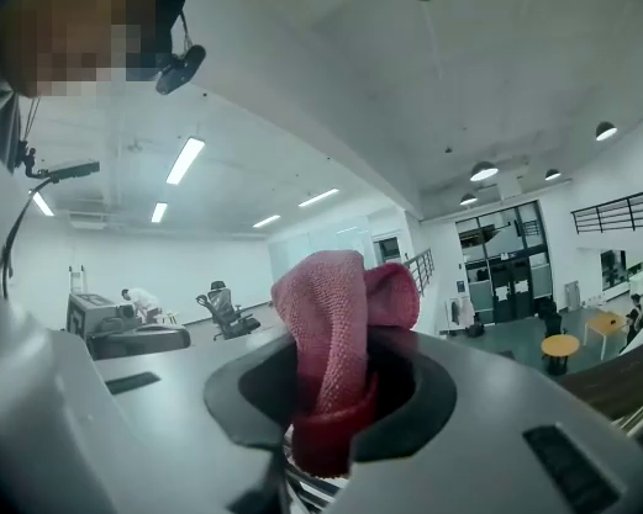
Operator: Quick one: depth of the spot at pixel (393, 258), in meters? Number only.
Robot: 8.70
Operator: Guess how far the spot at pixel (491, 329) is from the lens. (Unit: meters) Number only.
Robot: 5.79
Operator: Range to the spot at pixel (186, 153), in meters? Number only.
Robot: 1.97
